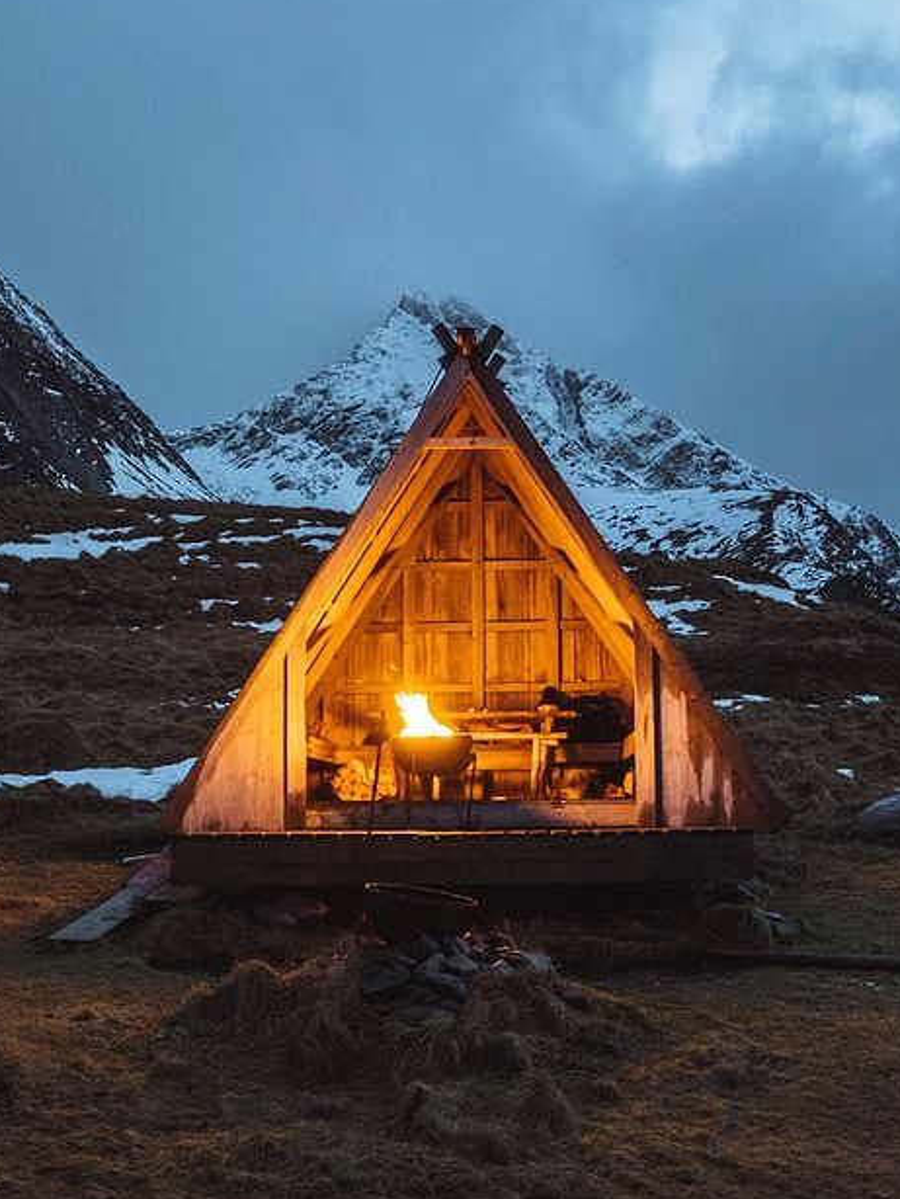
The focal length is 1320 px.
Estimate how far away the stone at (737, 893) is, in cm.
884.4
